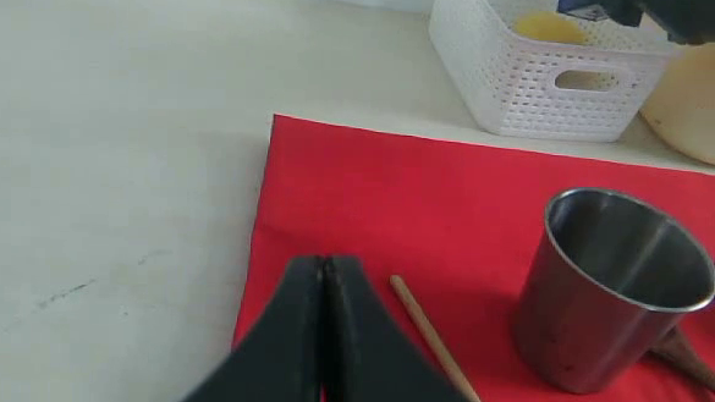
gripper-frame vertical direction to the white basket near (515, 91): down
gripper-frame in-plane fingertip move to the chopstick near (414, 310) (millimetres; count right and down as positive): [+48, +128]
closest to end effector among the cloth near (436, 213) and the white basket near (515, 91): cloth
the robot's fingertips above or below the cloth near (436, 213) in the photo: below
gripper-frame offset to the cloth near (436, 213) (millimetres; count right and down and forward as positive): [+73, +108, +246]
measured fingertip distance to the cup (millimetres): 255
